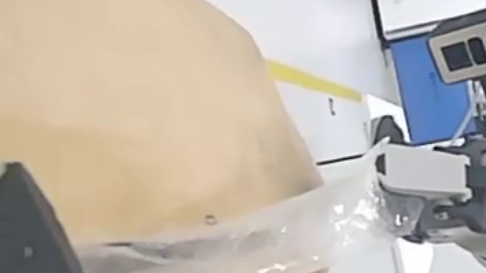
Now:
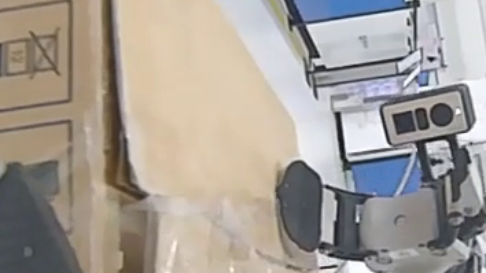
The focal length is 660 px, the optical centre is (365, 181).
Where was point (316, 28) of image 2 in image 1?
out of view
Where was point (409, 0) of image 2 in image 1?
out of view
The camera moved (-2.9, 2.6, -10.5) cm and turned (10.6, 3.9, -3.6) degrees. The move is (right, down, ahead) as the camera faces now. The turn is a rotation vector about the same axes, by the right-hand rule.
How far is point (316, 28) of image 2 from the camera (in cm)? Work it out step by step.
Match in image 1: out of view, so can't triangulate
Depth by eye ≈ 484.7 cm
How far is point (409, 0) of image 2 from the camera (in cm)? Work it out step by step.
Match in image 1: out of view, so can't triangulate
Depth by eye ≈ 467.5 cm
